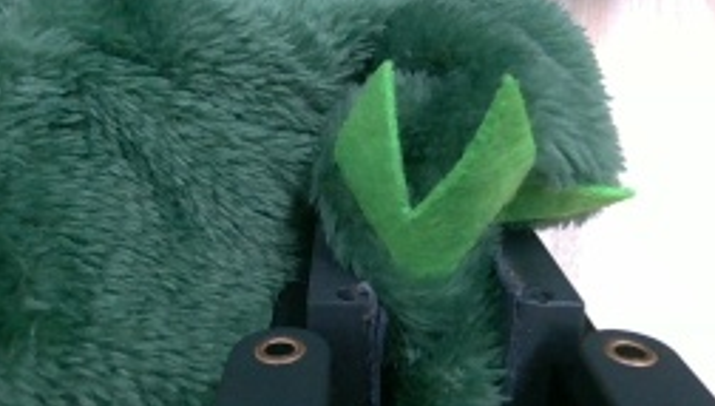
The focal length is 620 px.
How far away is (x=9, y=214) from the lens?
0.240ft

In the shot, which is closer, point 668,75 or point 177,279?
point 177,279

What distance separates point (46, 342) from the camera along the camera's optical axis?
0.072 m

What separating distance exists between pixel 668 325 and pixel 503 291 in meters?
0.058

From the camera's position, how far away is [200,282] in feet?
0.263

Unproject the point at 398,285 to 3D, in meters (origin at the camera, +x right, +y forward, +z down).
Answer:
(0.006, 0.083, 0.011)

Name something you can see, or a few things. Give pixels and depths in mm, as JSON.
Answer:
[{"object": "fur", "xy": [114, 160], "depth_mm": 78}]

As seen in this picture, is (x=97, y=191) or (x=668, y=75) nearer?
(x=97, y=191)

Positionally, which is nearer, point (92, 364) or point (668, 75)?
point (92, 364)

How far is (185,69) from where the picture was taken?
3.17 inches

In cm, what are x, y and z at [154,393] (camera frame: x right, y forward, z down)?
(-2.4, 7.4, 2.3)

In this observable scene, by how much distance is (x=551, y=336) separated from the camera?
0.077 meters

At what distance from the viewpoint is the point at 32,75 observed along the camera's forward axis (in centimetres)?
7.6

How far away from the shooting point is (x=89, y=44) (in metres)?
0.079

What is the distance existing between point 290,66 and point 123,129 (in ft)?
0.077

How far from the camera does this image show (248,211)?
3.30 inches

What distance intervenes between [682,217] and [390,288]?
3.27 inches

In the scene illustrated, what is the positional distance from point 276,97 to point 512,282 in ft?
0.132
